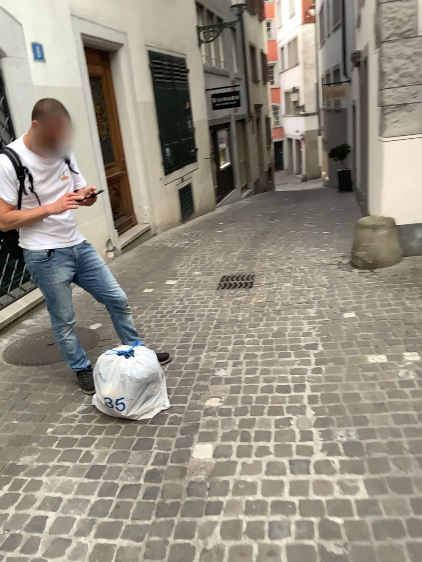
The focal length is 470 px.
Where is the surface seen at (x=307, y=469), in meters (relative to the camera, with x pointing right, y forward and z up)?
(0.42, 2.04, -0.83)

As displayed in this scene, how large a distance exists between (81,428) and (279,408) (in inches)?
42.7

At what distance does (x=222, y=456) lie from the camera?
7.23 feet

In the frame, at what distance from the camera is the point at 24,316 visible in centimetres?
428

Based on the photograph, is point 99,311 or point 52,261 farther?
point 99,311

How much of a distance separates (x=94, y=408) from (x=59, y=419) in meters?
0.20

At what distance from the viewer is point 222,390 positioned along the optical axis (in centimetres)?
277

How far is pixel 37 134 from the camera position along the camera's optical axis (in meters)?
2.37

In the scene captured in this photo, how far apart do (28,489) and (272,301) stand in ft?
8.30

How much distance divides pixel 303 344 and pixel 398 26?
3.15 m

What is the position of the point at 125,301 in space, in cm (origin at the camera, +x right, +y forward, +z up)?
(-55, 297, -14)

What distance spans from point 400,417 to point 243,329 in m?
1.50

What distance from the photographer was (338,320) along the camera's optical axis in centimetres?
350

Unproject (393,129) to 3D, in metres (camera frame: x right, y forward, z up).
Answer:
(1.72, 4.43, 1.42)

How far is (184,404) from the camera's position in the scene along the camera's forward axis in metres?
2.69

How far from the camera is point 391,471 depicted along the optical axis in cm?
196

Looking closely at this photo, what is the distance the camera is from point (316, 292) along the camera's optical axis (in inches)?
164

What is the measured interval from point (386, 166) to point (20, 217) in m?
3.45

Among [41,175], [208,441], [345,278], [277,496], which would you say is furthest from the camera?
[345,278]

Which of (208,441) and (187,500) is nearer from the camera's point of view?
(187,500)

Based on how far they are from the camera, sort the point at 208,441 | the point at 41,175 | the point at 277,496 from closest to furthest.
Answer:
the point at 277,496
the point at 208,441
the point at 41,175

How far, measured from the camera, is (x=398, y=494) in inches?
72.5

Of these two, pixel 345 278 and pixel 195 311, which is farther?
pixel 345 278
